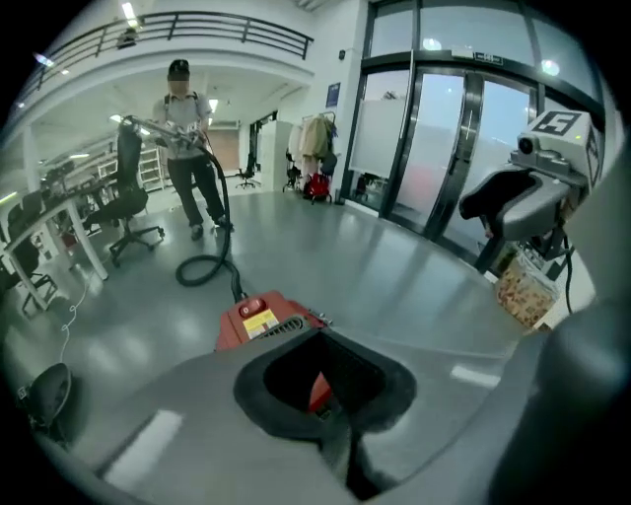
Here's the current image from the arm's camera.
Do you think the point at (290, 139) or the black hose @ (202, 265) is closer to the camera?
the black hose @ (202, 265)

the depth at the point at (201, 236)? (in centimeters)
123.5 cm

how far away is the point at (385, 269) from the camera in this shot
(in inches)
42.9 in

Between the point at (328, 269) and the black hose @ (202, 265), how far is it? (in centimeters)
91.4 cm

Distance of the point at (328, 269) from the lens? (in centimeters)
103.3 cm

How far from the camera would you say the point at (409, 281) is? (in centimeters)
99.2 cm

